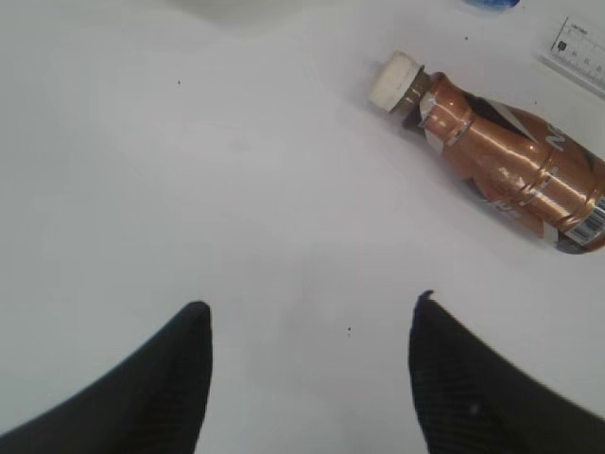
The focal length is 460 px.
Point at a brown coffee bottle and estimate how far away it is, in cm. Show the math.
Location: (500, 161)
Endpoints: (474, 186), (523, 111)
Span in the image = √((523 - 474)² + (186 - 111)²) = 90 px
True span ≈ 4.9 cm
Distance = focal length · true span / span in the image = 460 · 4.9 / 90 = 25.0 cm
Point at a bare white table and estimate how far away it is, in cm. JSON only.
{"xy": [189, 189], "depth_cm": 29.1}
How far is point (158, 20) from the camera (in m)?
0.285
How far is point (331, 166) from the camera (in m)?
0.300
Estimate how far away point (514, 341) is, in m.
0.317
